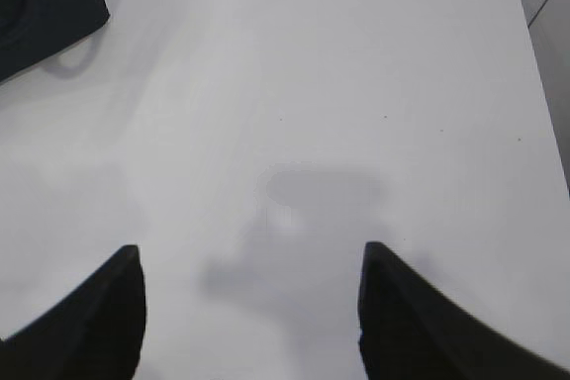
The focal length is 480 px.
1. How far to the side of the end effector does the bag at pixel [11, 10] lie? (Unit: millimetres) Roughly is fine. Answer in JSON. Count right as positive.
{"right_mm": -171}
2. Given the wrist camera frame, should the end effector be moved up or down to point directly at the bag at pixel [11, 10]? Answer in JSON.
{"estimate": "up"}
3. How far ahead along the tool axis is the bag at pixel [11, 10] from the TCP? (Unit: millimetres) Roughly is fine. Answer in JSON.
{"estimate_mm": 284}
